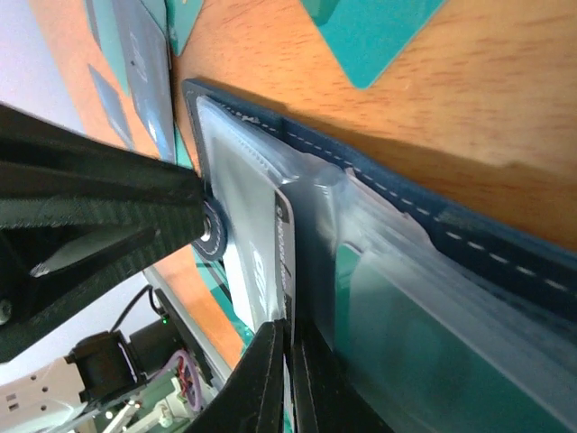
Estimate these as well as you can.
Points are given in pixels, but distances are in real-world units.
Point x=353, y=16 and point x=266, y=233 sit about 52 mm from each other.
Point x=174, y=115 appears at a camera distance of 149 mm.
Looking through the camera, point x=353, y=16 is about 54 mm away.
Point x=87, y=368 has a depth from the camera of 422 mm.
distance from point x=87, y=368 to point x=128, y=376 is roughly 50 mm
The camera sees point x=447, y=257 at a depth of 54 mm.
